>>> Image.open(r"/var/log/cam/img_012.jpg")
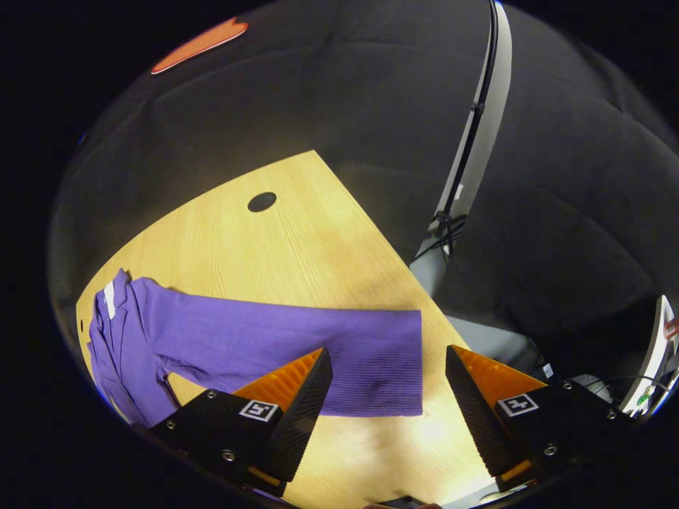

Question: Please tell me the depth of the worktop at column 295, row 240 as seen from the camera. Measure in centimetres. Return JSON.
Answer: {"estimate_cm": 31.3}

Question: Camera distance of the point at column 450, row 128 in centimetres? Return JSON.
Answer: {"estimate_cm": 43.9}

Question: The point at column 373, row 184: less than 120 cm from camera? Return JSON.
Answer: {"estimate": true}

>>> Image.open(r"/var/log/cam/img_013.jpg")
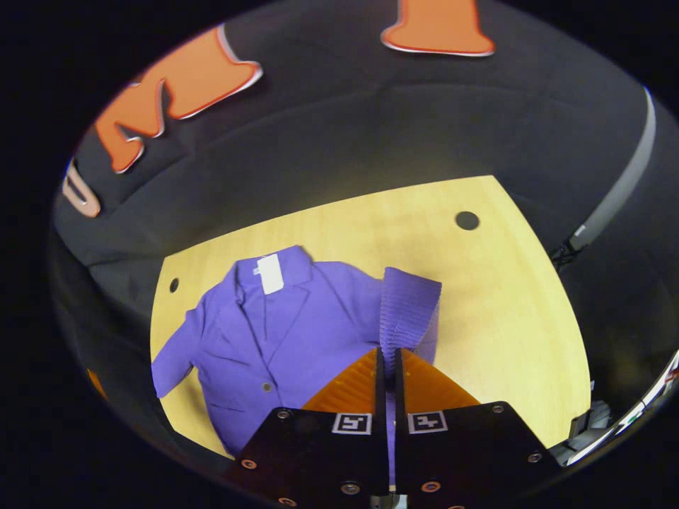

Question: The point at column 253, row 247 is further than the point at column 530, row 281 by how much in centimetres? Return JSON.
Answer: {"estimate_cm": 23.9}

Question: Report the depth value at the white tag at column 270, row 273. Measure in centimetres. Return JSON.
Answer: {"estimate_cm": 47.5}

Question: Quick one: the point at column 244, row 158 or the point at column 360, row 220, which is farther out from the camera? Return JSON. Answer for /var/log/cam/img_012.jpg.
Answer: {"estimate": "point at column 244, row 158"}

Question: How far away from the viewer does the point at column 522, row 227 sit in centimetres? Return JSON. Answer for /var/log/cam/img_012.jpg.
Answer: {"estimate_cm": 43.9}

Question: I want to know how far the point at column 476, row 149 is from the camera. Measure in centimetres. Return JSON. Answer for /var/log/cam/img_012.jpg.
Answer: {"estimate_cm": 49.8}

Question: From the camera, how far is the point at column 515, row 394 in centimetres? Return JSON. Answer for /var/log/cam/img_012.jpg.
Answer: {"estimate_cm": 5.6}

